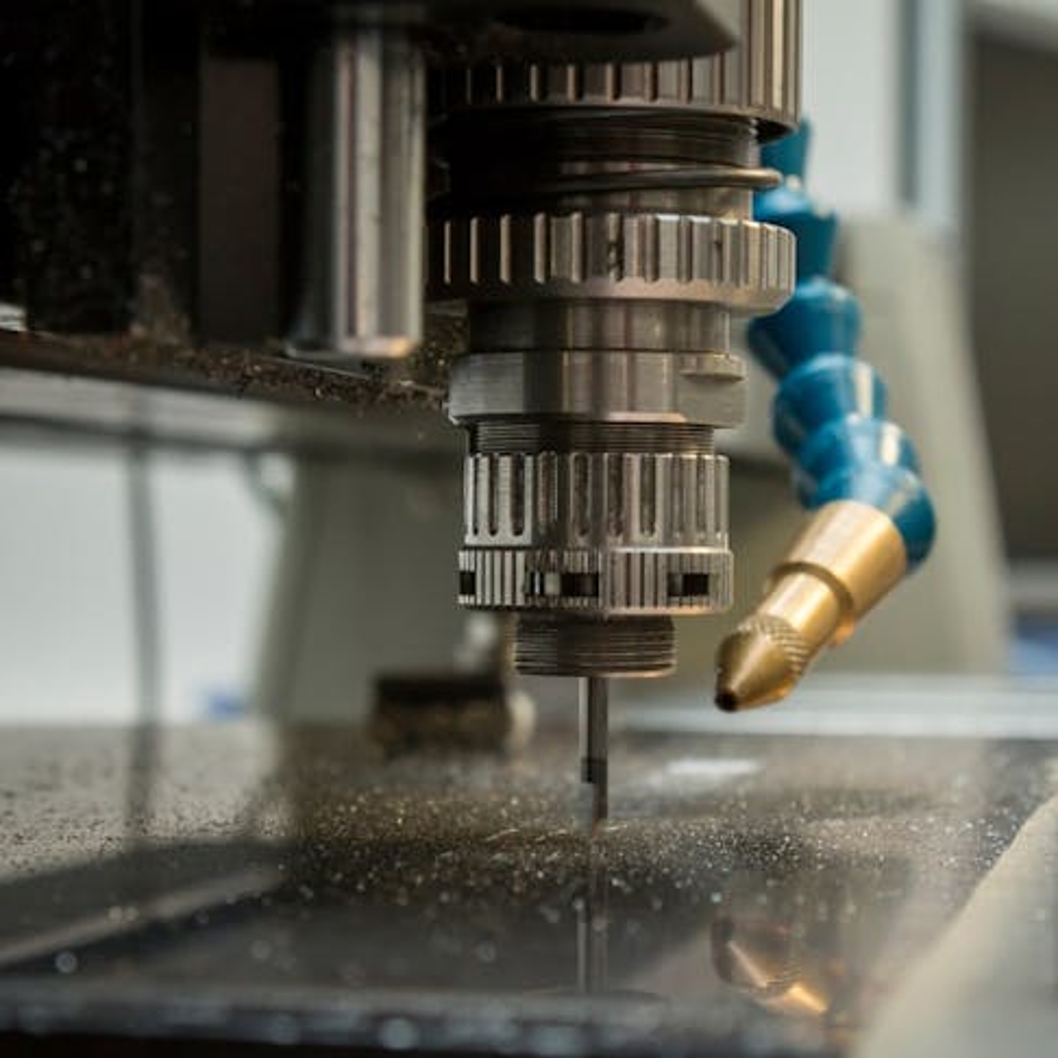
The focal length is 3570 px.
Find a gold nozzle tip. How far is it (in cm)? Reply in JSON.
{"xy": [756, 667], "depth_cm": 68.3}
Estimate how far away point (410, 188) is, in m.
0.59
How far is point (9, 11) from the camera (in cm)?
58.3
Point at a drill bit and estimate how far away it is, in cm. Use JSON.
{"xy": [595, 749], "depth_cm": 70.8}
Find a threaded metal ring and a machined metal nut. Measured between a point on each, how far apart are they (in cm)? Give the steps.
Threaded metal ring: pixel (593, 647), depth ≈ 65.1 cm
Machined metal nut: pixel (612, 260), depth ≈ 63.1 cm
Offset in the image plane ≈ 6.9 cm
Depth offset = 65.1 − 63.1 = 2.0 cm
Distance = √(offset in the image plane² + depth offset²) = √(6.9² + 2.0²) = 7.2 cm
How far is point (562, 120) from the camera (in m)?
0.64
